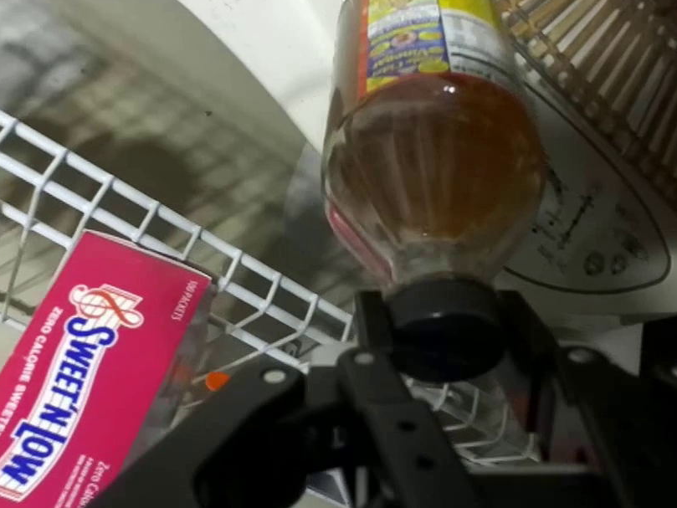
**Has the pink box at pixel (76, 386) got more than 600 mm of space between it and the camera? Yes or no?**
no

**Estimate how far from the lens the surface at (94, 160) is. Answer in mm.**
661 mm, roughly.

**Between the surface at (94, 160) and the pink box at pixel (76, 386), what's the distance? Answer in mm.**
approx 462 mm

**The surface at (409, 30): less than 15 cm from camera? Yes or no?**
no

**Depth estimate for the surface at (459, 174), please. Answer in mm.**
The depth is 185 mm.

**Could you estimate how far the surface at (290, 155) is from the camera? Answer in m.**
Its depth is about 0.788 m.

